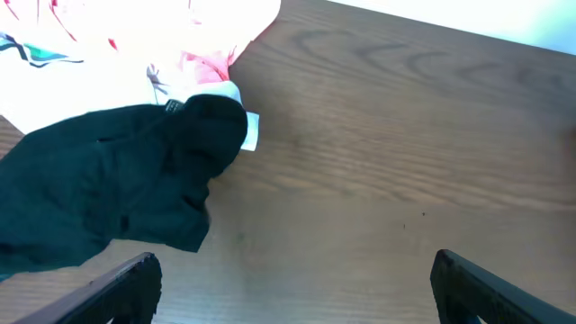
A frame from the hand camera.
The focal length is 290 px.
What's the depth to the surface at (267, 174), in cm? Answer in JSON.
=> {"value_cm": 39.3}
How far are the surface at (189, 112) and the surface at (28, 130) from each other, in cm? Answer in JSON.
=> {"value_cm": 18.5}
Estimate how far from the lens the surface at (142, 67) is. Measure in cm. Answer in JSON.
=> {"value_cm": 36.4}
How far does the camera sit from the surface at (73, 107), in cm? Answer in JSON.
=> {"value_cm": 34.0}
how far away is the surface at (28, 130) from the camera in this shot
Measure in cm. Answer in JSON.
=> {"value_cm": 33.3}
